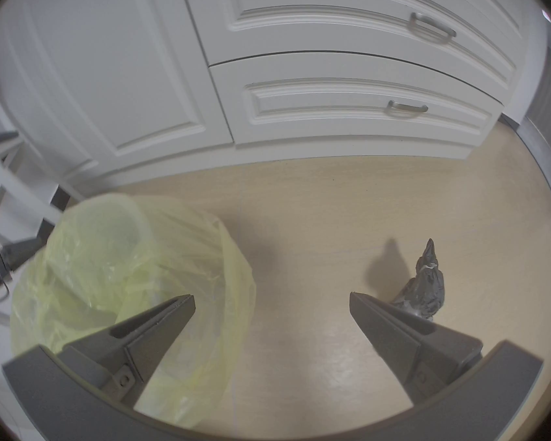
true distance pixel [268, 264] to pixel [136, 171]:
50 cm
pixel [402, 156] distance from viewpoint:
42 cm
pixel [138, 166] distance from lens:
40 cm
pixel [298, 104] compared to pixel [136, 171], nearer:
pixel [298, 104]
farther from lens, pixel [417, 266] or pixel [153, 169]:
pixel [153, 169]
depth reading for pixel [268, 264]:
32 cm
